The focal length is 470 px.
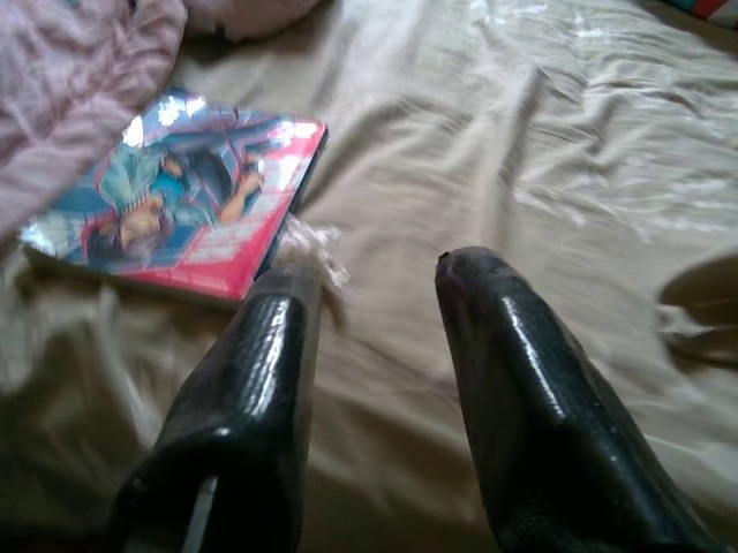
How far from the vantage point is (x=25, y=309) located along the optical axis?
29.1 cm

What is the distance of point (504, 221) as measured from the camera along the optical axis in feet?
1.278

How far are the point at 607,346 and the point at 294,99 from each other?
1.209ft

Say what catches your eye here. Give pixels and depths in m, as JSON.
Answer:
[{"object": "book", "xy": [185, 201], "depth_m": 0.347}, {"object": "small white scrap", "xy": [309, 245], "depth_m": 0.330}]

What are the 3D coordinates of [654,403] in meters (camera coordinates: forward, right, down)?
(0.290, 0.182, 0.082)

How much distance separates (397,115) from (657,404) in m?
0.343

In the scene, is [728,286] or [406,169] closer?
[728,286]

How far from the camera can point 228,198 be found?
13.95 inches

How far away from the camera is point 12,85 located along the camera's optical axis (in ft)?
1.171

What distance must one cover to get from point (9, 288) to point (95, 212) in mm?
71

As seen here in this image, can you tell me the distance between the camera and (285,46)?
21.23 inches

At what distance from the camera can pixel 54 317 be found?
28.8 centimetres

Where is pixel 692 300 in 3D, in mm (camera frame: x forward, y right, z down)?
(326, 231, 18)

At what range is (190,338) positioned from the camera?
0.291 metres

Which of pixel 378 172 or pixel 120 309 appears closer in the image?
pixel 120 309

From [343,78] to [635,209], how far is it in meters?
0.330

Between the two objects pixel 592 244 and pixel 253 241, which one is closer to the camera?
pixel 253 241

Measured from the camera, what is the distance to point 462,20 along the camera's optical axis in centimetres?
64.3
